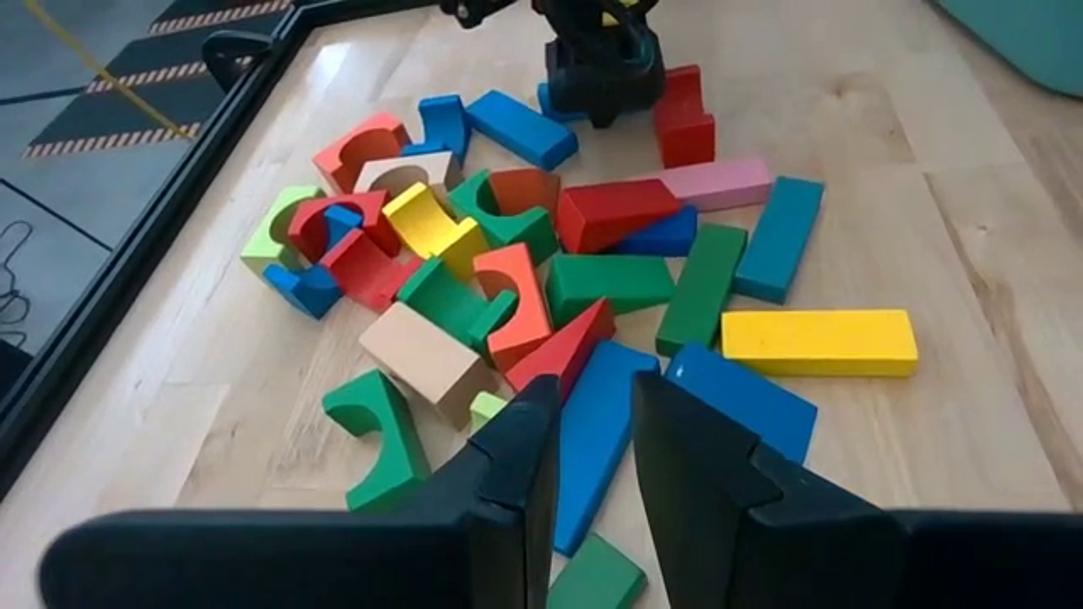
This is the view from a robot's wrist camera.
The plain wooden block near [412, 347] lies at a distance from the green block near [704, 285] of about 14.1 cm.
The real width of the yellow bar near [791, 344] is roughly 2.7 cm.
The camera is separated from the plain wooden block near [412, 347] by 25.6 cm.
